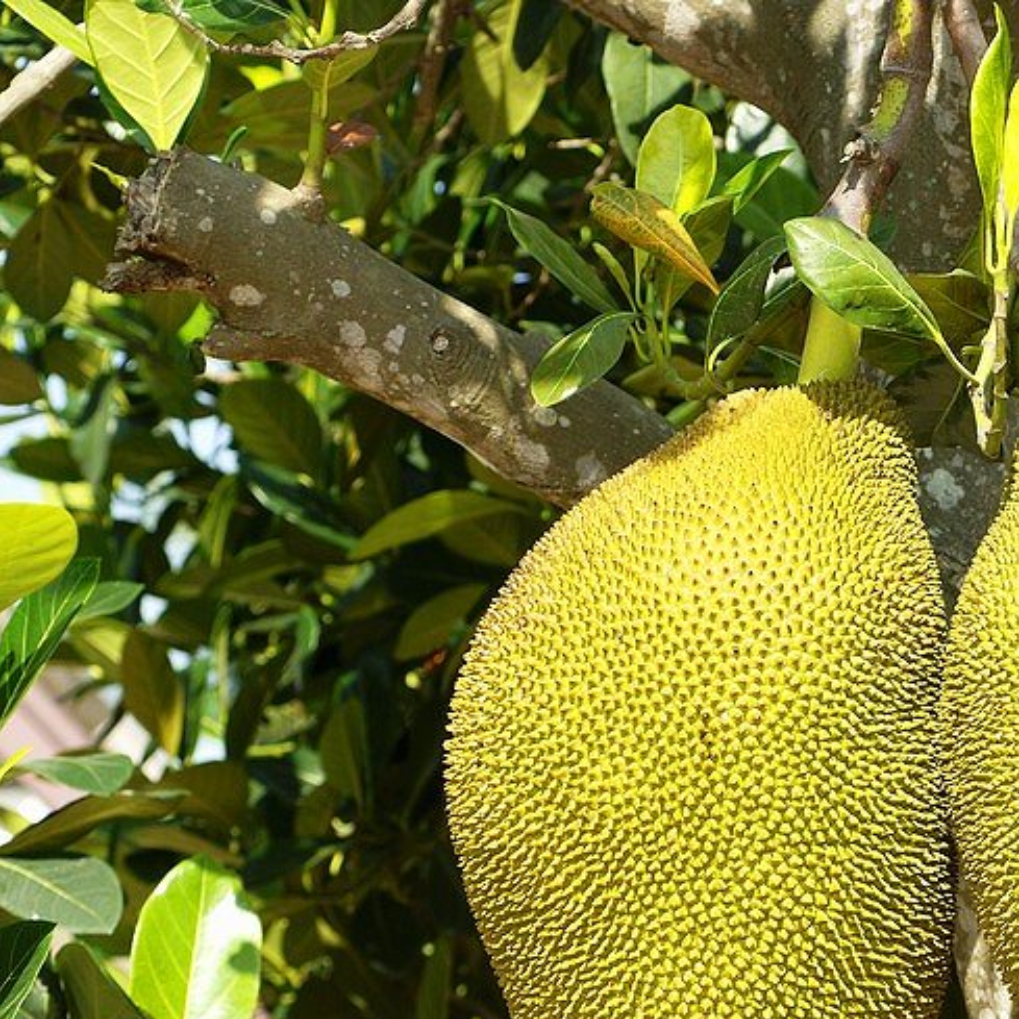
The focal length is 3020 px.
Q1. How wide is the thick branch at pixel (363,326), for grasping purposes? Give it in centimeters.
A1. Best guess: 6.5cm.

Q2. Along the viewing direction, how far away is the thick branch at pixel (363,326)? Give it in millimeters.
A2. Estimated at 1562mm.

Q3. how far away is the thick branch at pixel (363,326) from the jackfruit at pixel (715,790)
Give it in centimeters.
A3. It's about 36.8cm.

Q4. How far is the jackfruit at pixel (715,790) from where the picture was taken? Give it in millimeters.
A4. It's about 1363mm away.

